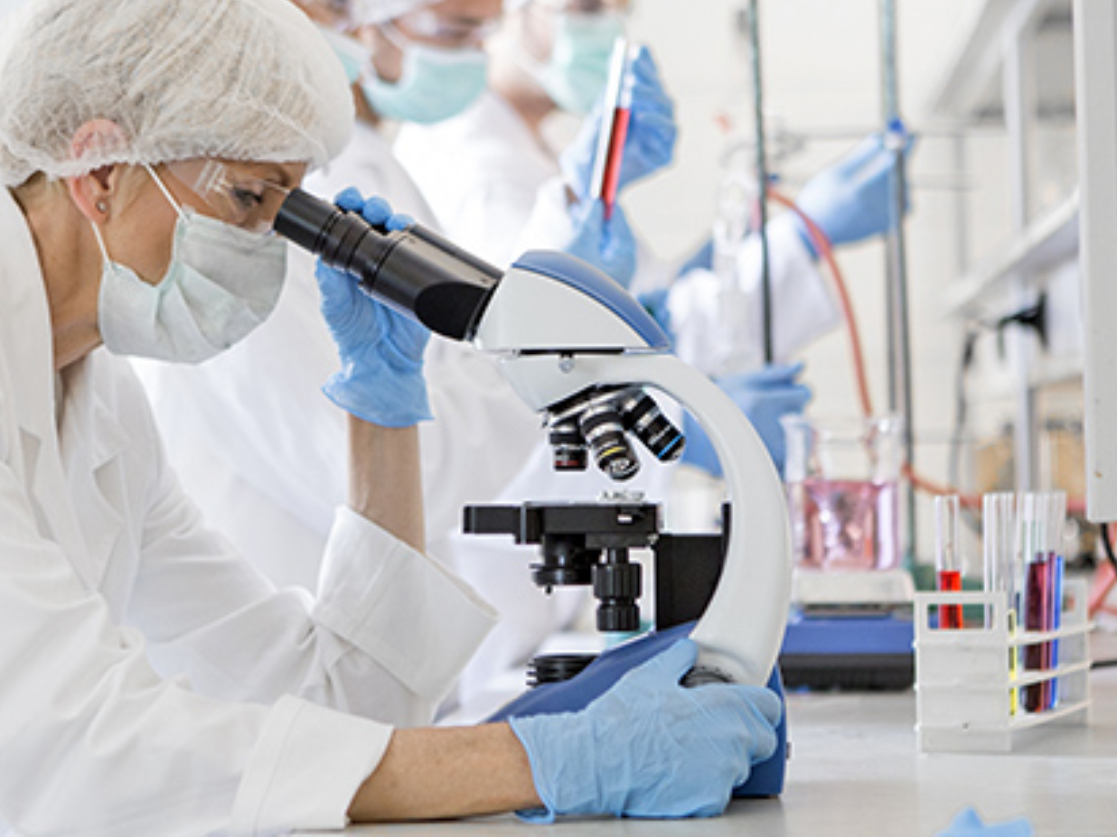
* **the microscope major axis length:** 0.4 metres
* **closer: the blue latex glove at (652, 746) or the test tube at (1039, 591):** the blue latex glove
